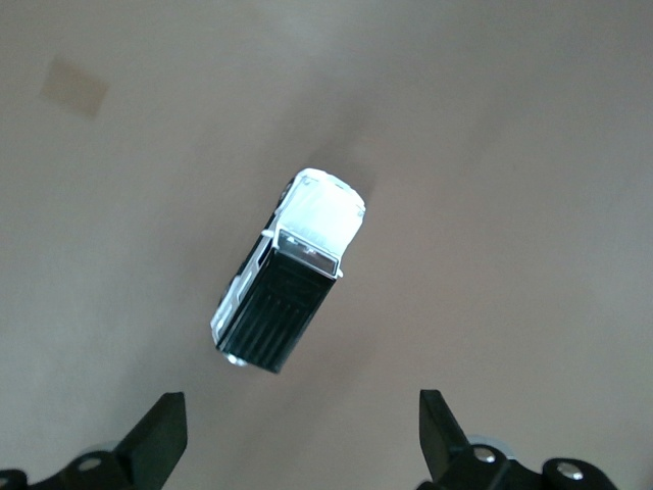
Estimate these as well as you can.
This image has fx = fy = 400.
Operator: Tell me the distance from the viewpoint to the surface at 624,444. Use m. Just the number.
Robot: 0.394
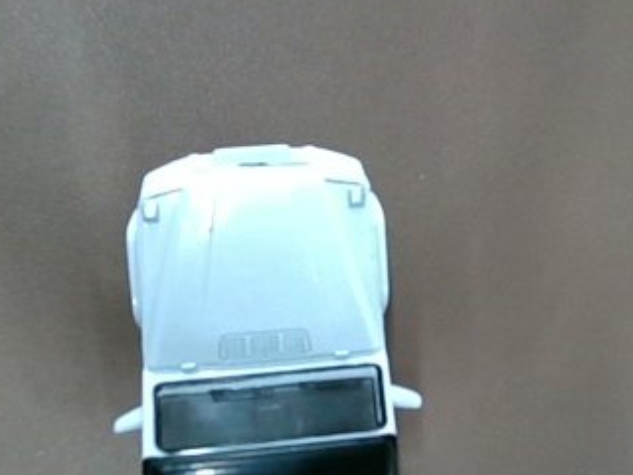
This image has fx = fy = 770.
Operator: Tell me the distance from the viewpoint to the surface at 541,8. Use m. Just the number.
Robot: 0.177
